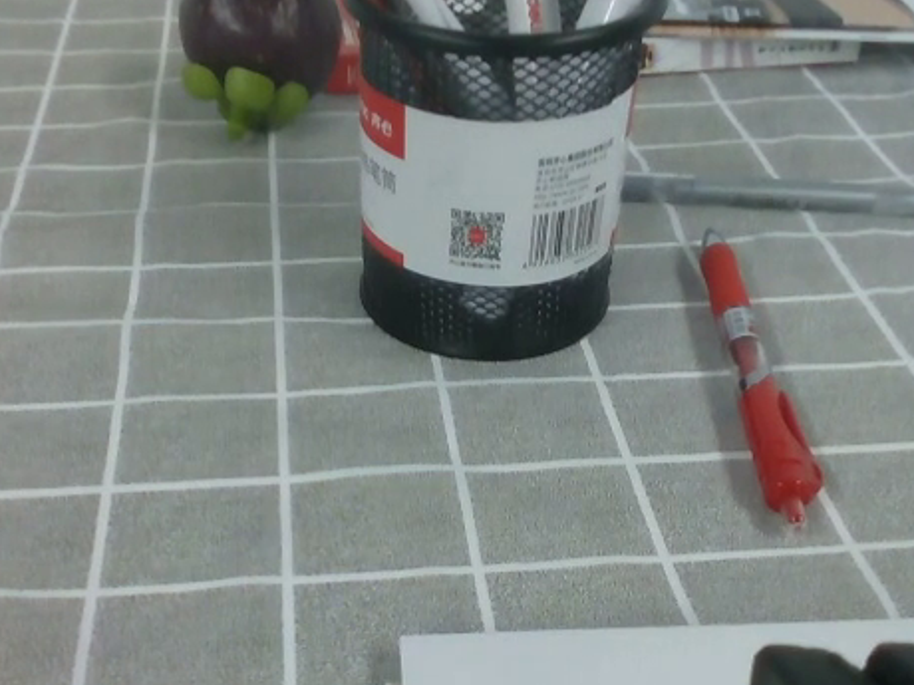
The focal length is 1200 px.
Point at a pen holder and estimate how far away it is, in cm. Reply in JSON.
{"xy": [495, 132], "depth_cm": 32.7}
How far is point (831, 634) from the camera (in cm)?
28.6
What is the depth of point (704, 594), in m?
0.30
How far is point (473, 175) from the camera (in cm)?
33.7
